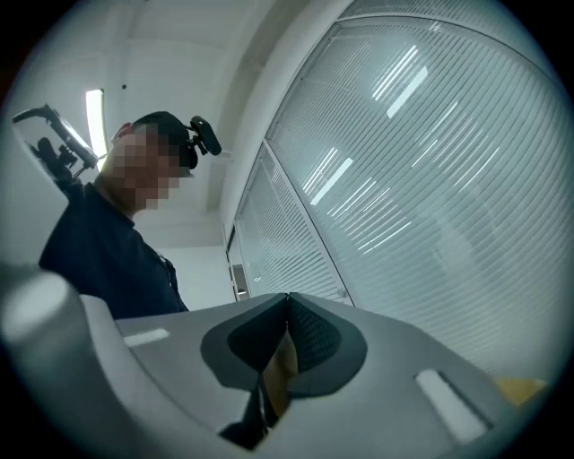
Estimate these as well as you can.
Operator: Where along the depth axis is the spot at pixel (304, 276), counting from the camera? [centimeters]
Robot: I'd say 68.5 cm.
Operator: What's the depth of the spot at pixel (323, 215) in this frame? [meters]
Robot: Somewhere near 0.585 m.
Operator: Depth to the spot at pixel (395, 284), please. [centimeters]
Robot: The spot at pixel (395, 284) sits about 33.4 cm away.
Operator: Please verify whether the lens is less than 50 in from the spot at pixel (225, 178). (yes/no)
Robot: No
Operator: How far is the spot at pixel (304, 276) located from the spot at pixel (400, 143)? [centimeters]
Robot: Around 69.0 cm, point to point.
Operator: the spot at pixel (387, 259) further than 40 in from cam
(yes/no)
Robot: No
